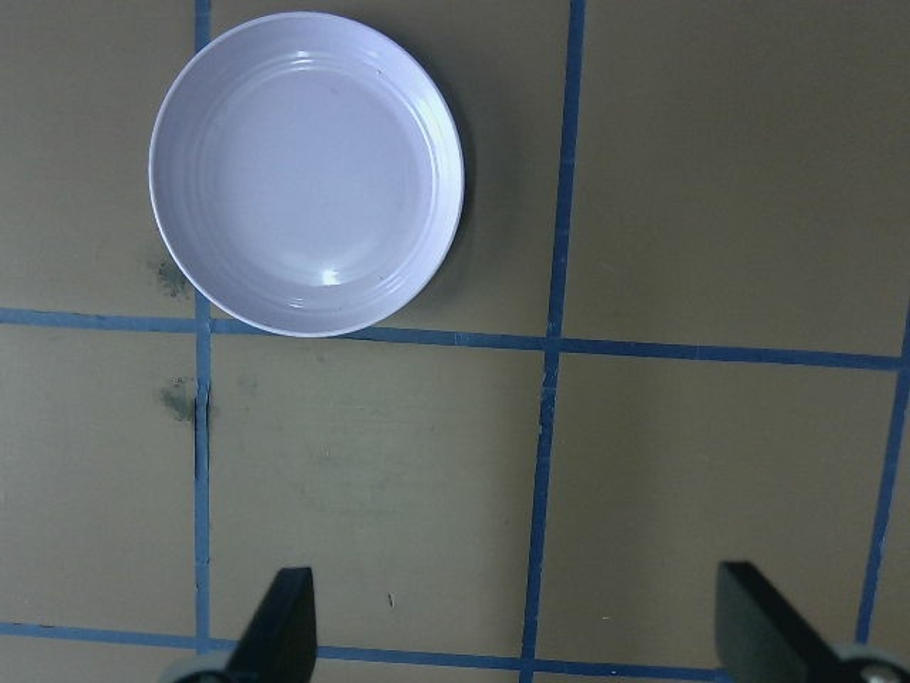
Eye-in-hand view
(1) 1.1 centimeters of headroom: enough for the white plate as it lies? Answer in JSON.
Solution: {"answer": false}
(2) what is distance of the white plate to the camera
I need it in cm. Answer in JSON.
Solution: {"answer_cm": 43.3}
